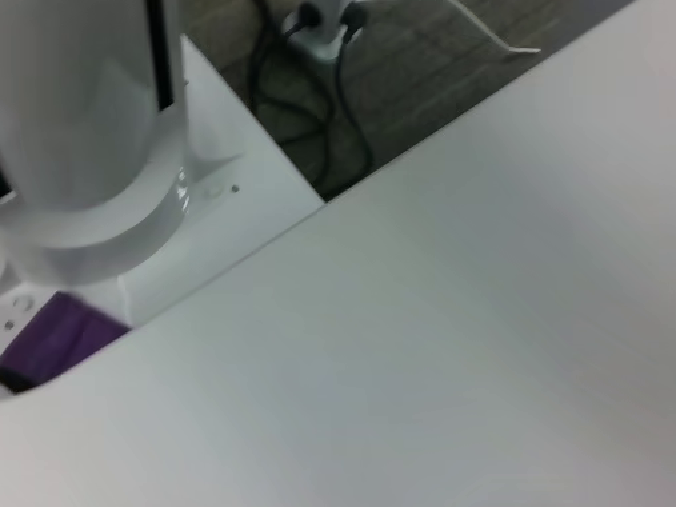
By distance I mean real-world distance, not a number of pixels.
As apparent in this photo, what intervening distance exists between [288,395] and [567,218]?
0.121 m

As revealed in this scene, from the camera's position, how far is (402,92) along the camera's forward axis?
1213 mm

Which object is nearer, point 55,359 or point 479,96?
point 55,359

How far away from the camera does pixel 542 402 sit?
10.52 inches

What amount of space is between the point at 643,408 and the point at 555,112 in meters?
0.115

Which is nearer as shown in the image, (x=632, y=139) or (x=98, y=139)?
(x=632, y=139)

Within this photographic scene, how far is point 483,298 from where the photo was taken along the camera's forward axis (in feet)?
0.914

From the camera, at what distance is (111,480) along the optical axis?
0.239 metres

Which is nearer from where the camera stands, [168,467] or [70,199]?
[168,467]

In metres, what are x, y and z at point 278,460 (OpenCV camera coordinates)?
(-0.019, 0.064, 0.248)

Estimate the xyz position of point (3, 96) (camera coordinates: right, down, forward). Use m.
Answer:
(-0.220, -0.103, 0.534)

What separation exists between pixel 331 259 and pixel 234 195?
0.565 m

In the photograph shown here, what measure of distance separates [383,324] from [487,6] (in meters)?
1.135

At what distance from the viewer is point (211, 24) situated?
3.983ft

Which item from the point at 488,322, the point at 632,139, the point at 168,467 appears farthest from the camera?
the point at 632,139

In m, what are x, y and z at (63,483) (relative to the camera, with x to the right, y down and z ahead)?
(-0.081, 0.068, 0.237)

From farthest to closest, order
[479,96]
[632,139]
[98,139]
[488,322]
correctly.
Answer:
[479,96]
[98,139]
[632,139]
[488,322]

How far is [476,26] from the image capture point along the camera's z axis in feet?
4.200

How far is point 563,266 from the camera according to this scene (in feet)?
0.944

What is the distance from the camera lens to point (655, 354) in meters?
0.280

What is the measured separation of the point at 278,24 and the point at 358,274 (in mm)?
1020

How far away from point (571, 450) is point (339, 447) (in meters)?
0.076

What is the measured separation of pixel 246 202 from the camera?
0.830 m
